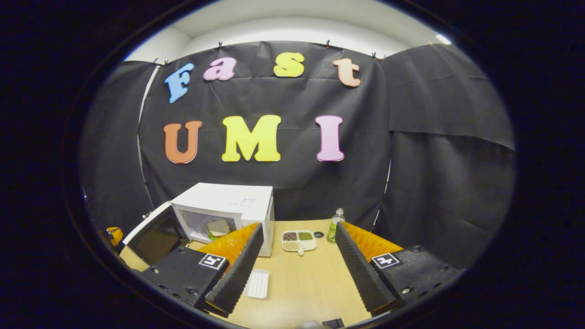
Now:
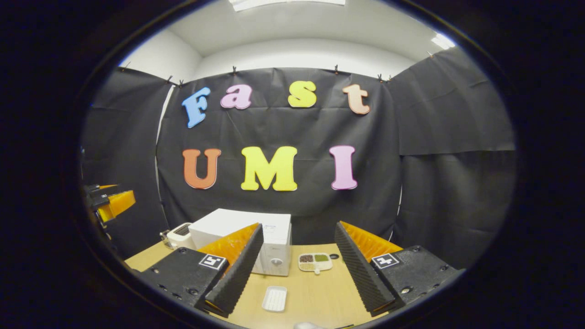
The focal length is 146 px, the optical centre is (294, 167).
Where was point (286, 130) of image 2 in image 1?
[270, 99]
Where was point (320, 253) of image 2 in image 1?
[304, 230]
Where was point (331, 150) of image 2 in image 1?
[317, 119]
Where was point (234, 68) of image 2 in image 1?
[220, 44]
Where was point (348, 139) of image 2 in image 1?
[336, 110]
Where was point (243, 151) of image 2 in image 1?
[224, 120]
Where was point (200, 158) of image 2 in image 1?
[181, 131]
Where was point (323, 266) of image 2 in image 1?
[307, 246]
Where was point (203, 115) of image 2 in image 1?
[185, 89]
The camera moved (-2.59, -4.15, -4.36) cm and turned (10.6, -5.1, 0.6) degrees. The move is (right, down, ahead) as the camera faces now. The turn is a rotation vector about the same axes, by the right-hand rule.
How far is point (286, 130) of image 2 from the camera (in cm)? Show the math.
Same point in image 1: (270, 99)
Lens distortion: too large to triangulate
Estimated depth ≈ 92.8 cm
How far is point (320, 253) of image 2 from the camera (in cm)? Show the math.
Same point in image 1: (304, 230)
Lens distortion: too large to triangulate
Estimated depth ≈ 66.1 cm
